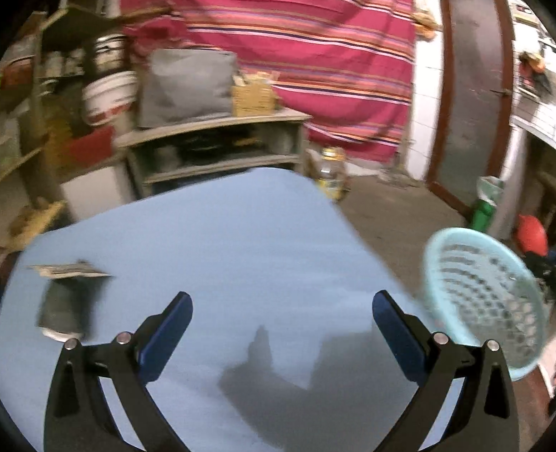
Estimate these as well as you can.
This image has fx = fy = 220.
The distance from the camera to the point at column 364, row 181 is 153.6 centimetres.
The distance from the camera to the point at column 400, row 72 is 105.5 centimetres.
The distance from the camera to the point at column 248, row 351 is 16.6 centimetres.
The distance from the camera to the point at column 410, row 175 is 157.1 centimetres.
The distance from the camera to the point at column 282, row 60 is 94.4 centimetres.
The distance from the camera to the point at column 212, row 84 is 71.7 centimetres.
